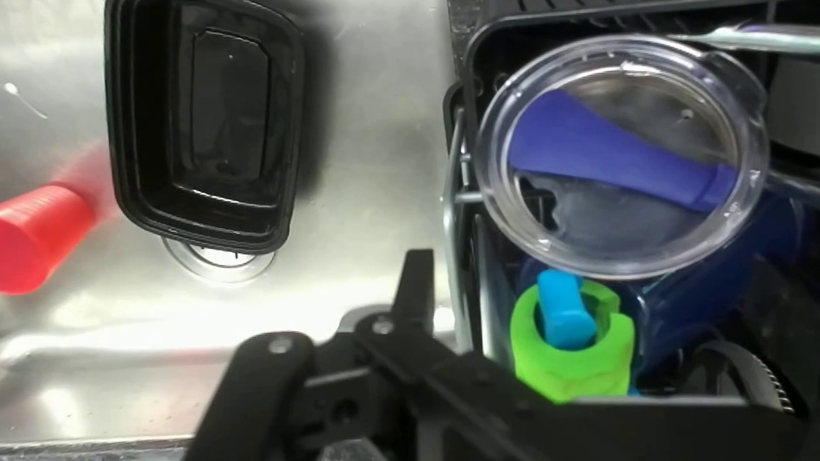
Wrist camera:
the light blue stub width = 0.014 metres
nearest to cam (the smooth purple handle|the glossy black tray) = the smooth purple handle
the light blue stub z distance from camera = 0.161 metres
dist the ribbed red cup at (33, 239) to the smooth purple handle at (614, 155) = 0.525 metres
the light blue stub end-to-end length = 0.023 metres
